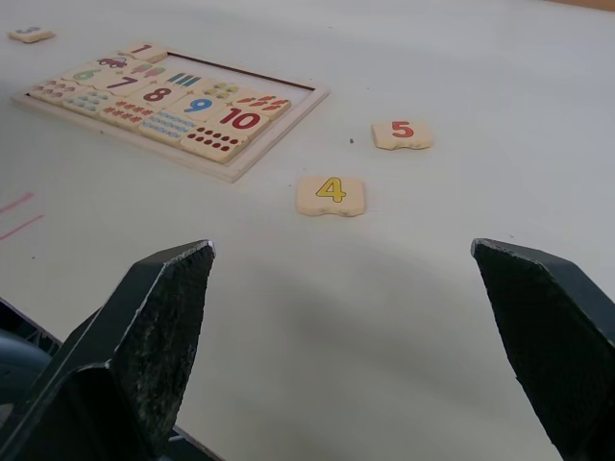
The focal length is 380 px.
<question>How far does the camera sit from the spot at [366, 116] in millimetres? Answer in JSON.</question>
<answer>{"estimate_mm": 291}</answer>
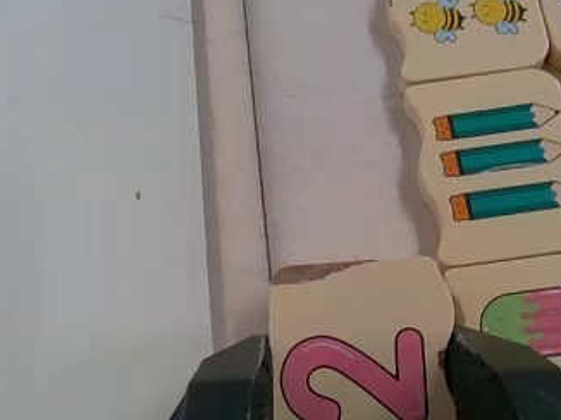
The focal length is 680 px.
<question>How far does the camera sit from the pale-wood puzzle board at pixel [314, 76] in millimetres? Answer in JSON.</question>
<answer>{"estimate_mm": 144}</answer>
